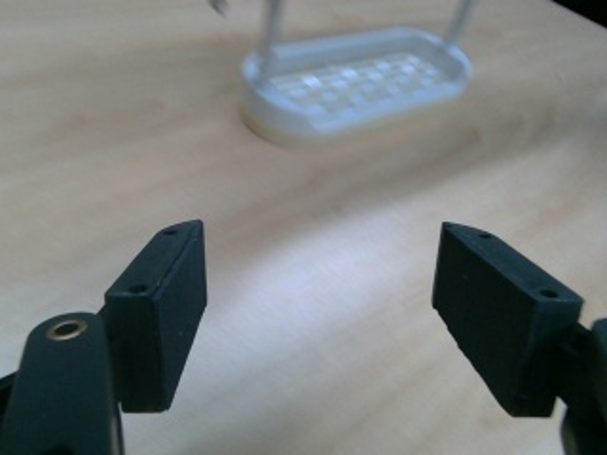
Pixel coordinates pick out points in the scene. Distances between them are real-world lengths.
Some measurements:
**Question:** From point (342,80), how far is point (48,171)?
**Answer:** 17.9cm

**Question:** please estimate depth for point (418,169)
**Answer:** 24.3cm

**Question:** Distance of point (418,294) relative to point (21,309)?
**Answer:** 15.8cm

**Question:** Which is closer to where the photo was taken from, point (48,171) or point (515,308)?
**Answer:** Point (515,308)

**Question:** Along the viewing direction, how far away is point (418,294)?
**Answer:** 18.5cm

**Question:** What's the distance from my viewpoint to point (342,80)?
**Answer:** 26.7cm

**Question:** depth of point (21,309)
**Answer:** 14.2cm

